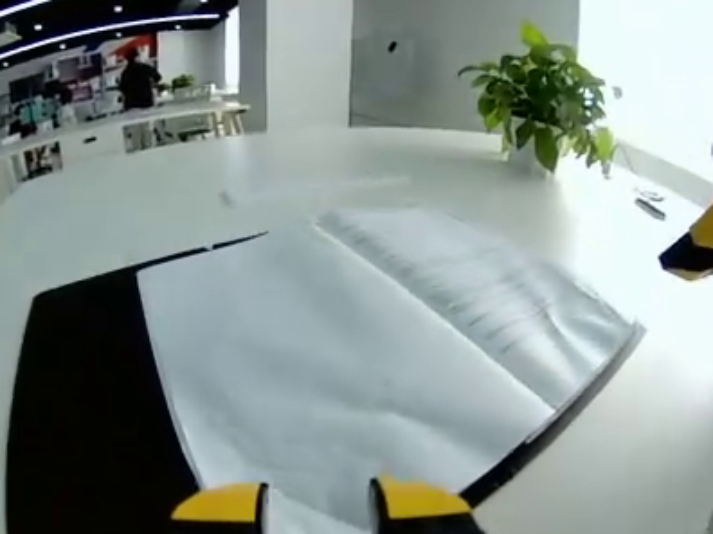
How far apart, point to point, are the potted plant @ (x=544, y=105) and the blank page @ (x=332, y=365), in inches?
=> 31.1 inches
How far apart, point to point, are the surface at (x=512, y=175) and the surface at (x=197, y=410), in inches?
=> 31.3 inches
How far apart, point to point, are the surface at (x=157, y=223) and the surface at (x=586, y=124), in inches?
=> 33.0 inches
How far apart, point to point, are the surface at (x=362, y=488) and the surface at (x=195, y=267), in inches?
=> 9.8 inches
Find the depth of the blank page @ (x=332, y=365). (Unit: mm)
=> 219 millimeters
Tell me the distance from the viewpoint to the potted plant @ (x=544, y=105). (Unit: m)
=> 0.720 meters
